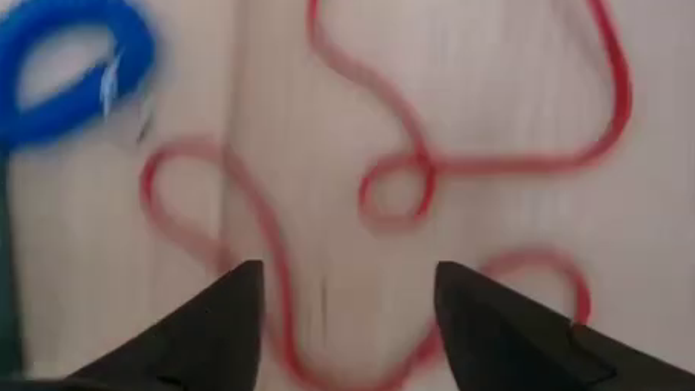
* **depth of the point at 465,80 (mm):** 136
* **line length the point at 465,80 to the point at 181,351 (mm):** 103
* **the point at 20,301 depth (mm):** 143
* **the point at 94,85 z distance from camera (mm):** 132
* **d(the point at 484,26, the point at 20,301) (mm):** 156
